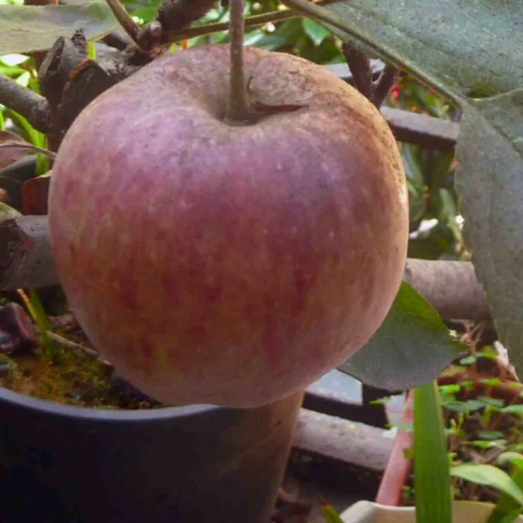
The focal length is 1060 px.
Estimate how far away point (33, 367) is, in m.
0.342
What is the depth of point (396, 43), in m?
0.244
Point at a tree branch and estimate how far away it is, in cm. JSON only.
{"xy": [449, 288], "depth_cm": 38.3}
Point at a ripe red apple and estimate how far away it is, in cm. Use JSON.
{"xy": [229, 225], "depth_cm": 20.8}
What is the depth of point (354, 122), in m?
0.224
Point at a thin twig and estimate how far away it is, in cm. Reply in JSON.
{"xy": [76, 346], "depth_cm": 34.4}
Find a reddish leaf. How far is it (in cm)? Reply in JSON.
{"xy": [35, 195], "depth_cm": 30.8}
